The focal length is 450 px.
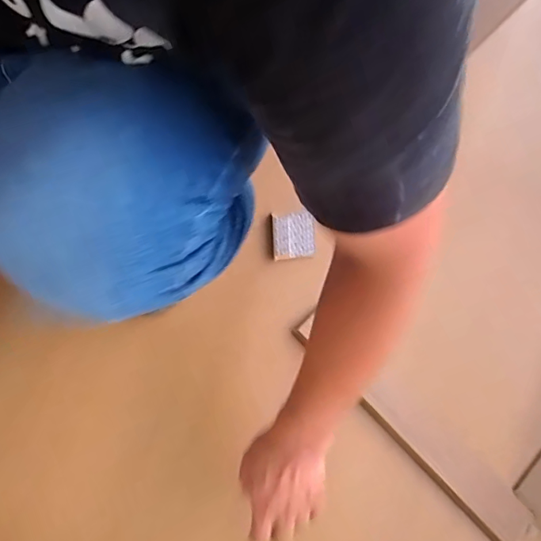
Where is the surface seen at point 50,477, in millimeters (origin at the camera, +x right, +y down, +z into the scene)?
(-283, 266, 553)

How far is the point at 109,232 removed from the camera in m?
0.226

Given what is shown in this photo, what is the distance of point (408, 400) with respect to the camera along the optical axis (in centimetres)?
69.0

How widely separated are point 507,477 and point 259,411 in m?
0.391

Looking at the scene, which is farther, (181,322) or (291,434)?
(181,322)

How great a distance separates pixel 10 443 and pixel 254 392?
337mm

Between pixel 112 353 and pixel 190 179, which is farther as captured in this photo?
pixel 112 353

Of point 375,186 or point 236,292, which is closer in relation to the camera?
point 375,186

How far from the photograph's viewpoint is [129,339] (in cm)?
64.5

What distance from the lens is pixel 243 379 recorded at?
0.668 meters

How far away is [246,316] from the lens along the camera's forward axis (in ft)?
2.269

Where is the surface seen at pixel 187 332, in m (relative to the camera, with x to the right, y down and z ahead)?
(-0.126, 0.093, 0.669)

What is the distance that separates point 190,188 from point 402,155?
11.8cm

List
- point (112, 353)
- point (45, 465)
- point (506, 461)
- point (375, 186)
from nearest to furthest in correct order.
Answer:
point (375, 186), point (45, 465), point (112, 353), point (506, 461)

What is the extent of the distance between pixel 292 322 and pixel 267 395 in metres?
0.117

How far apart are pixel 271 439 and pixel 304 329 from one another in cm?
21.8

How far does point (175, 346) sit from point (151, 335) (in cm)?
3.8

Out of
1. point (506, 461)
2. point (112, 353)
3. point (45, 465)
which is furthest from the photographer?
point (506, 461)

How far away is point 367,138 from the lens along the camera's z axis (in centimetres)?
22.5

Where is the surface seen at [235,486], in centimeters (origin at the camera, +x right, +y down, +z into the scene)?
(-5.0, 29.5, 61.0)

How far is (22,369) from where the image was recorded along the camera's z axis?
1.903ft

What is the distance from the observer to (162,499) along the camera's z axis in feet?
1.910

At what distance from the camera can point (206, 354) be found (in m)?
0.667
